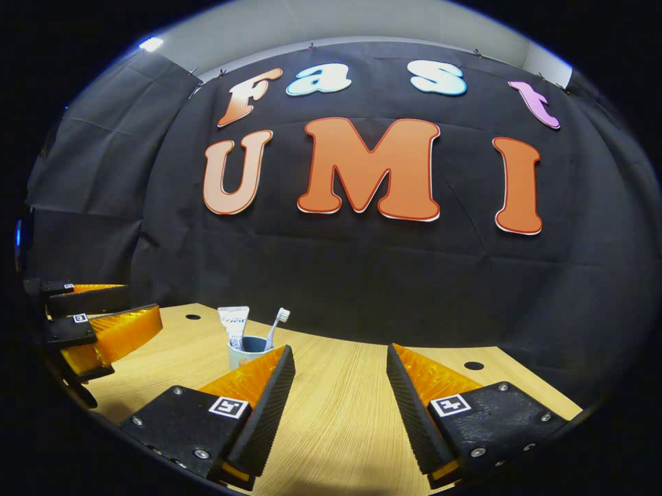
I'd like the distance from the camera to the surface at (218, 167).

65.6cm

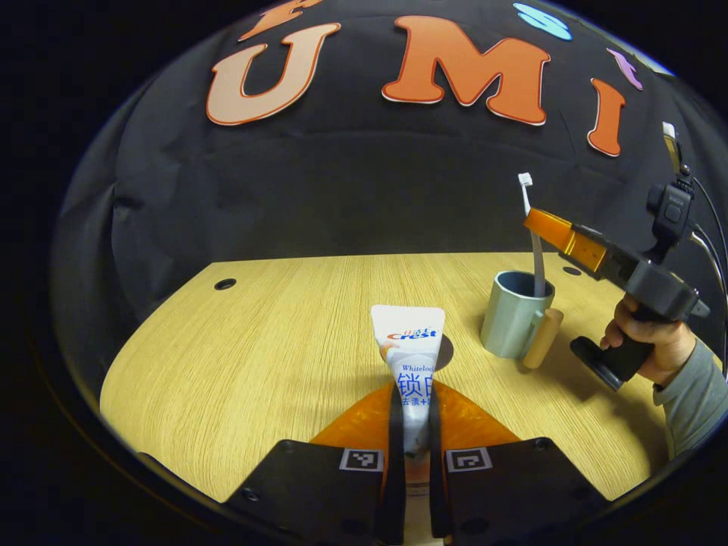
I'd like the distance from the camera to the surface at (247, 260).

65.9cm

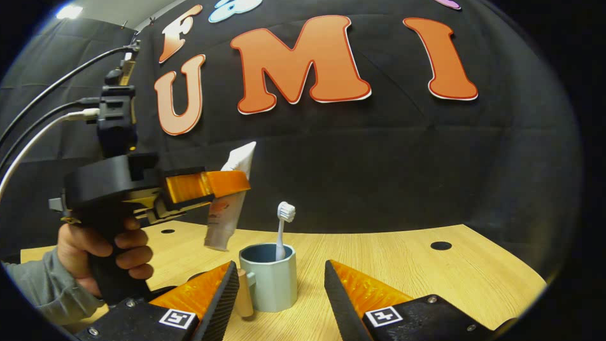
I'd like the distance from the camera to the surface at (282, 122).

50.0cm

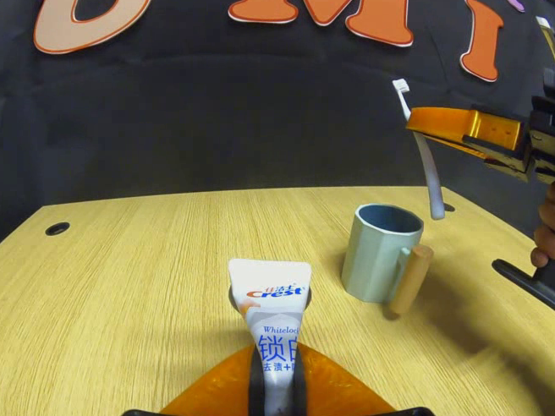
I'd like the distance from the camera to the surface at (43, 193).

59.9cm

